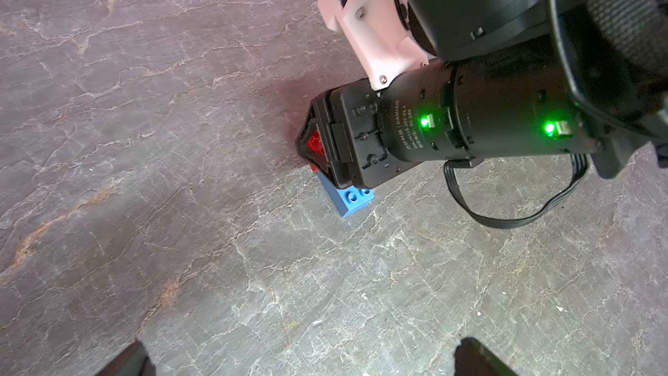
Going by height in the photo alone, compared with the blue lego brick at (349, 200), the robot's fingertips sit lower.
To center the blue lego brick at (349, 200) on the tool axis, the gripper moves 0.042m right and 0.057m down.
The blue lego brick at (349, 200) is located 0.197m from the end effector's fingertips.
